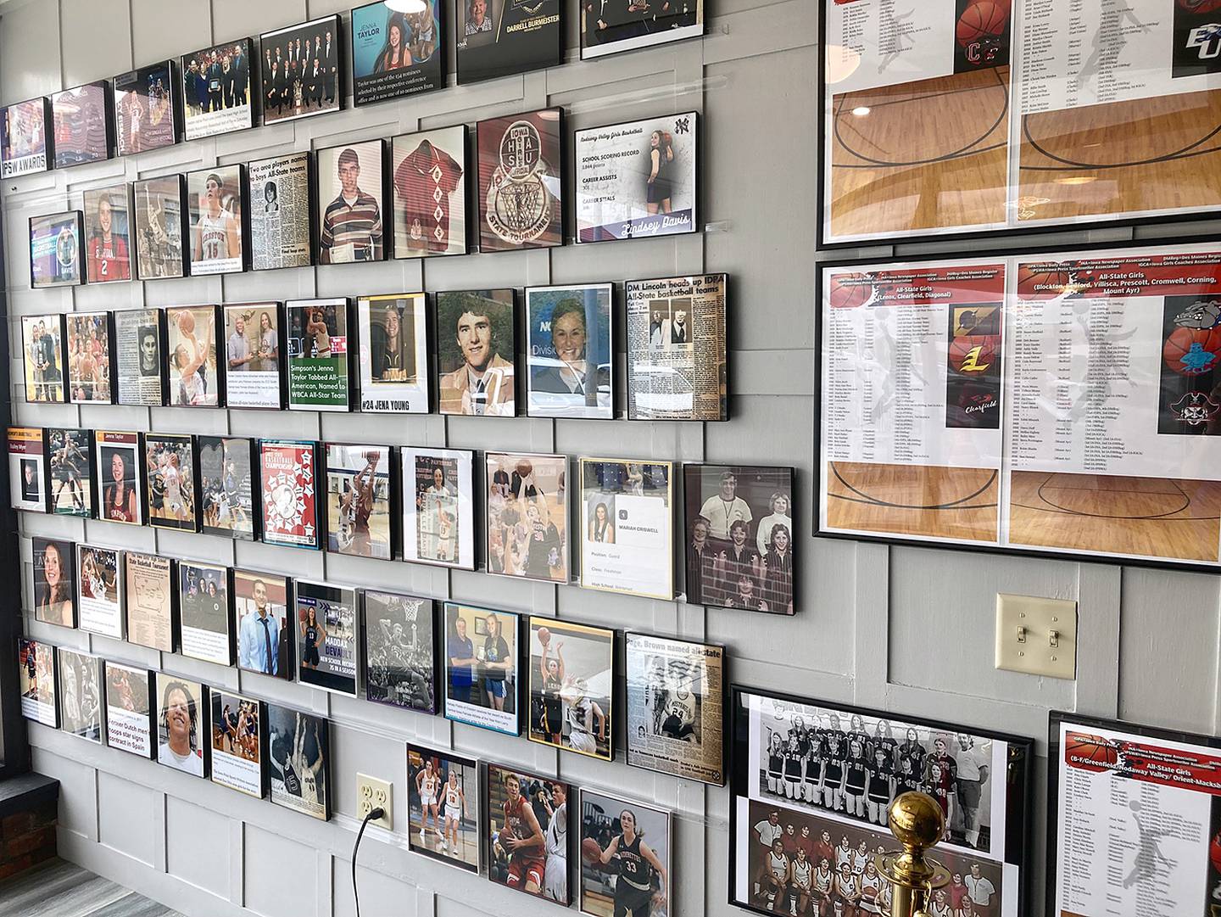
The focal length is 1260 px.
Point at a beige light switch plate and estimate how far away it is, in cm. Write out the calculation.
Position in the image: (1037, 635)
Opposite edges: (996, 603), (1076, 667)
Apparent span = sqrt((1076 - 996)**2 + (667 - 603)**2) = 102 px
Actual span ~ 15.4 cm
Depth = focal length * actual span / apparent span = 1260 * 15.4 / 102 = 190.2 cm
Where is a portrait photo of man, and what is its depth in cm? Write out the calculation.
Position in the image: (476, 352)
Opposite edges: (475, 291), (479, 416)
Apparent span = sqrt((479 - 475)**2 + (416 - 291)**2) = 125 px
Actual span ~ 23.7 cm
Depth = focal length * actual span / apparent span = 1260 * 23.7 / 125 = 238.9 cm
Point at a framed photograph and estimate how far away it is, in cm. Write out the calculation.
Position in the image: (677, 348)
Opposite edges: (677, 277), (677, 419)
Apparent span = 419 - 277 = 142 px
Actual span ~ 24.3 cm
Depth = focal length * actual span / apparent span = 1260 * 24.3 / 142 = 215.6 cm
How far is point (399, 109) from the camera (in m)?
2.478
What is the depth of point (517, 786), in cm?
240.5
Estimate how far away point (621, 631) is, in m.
2.270
